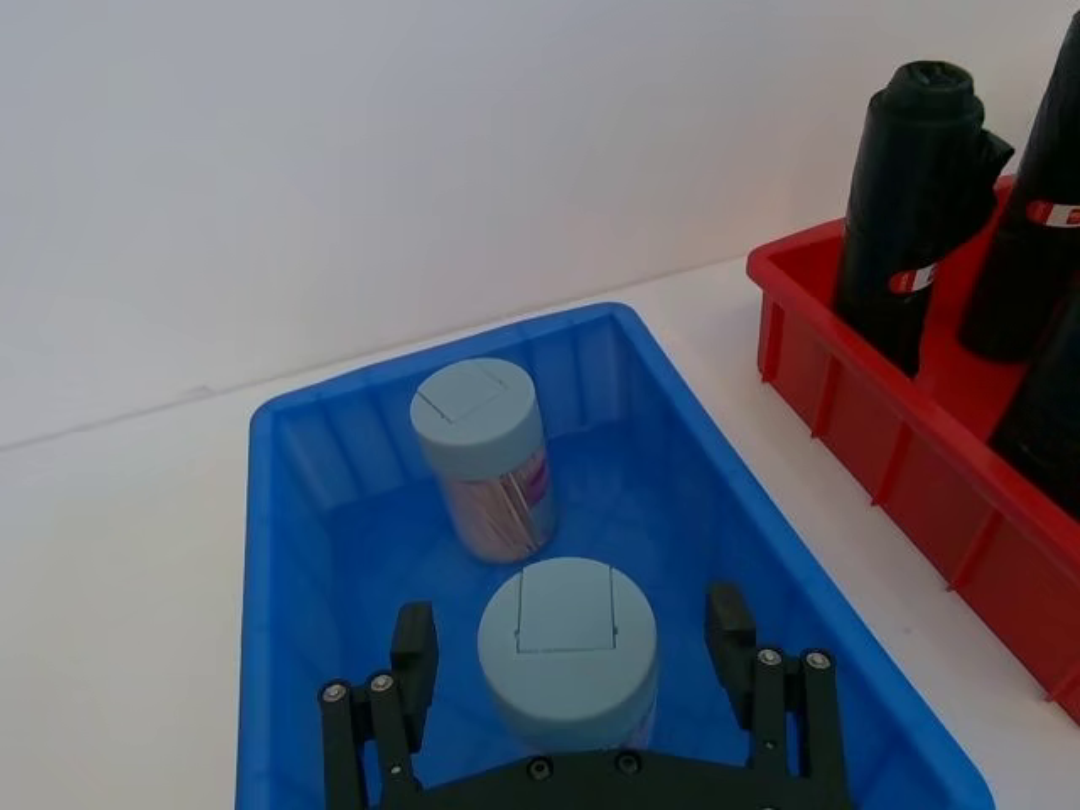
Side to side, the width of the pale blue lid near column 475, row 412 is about forty-four millimetres.
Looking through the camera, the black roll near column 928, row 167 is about two hundred thirty-one millimetres away.
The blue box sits three hundred six millimetres from the camera.
